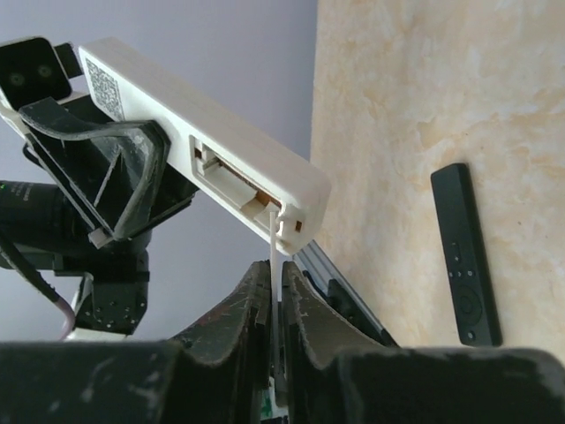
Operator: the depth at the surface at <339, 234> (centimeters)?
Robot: 59
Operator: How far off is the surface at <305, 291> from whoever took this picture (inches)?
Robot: 4
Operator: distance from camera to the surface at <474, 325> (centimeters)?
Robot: 30
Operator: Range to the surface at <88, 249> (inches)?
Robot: 13
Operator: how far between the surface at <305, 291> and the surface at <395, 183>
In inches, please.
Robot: 14
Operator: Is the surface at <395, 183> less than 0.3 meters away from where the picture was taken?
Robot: No.
